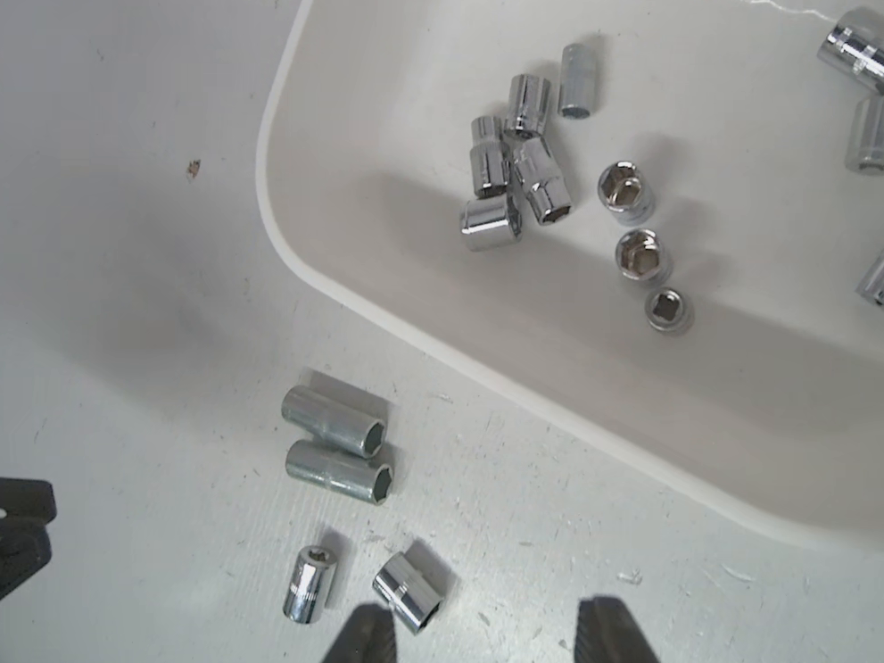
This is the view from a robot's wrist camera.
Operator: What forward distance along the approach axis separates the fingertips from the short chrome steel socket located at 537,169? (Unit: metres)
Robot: The short chrome steel socket located at 537,169 is 0.162 metres ahead.
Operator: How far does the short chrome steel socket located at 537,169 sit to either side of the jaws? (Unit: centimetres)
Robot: It's 3.6 centimetres to the right.
